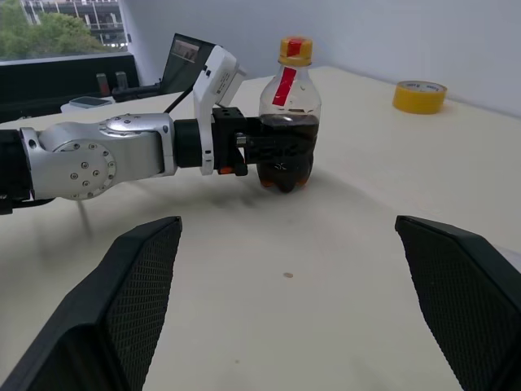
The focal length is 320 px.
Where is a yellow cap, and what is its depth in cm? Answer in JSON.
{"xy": [295, 48], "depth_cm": 30.8}
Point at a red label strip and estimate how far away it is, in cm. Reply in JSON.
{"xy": [288, 75], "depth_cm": 32.1}
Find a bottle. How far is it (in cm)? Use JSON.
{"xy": [290, 99], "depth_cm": 32.4}
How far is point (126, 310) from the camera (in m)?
0.063
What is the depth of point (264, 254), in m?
0.300
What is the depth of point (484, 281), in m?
0.064
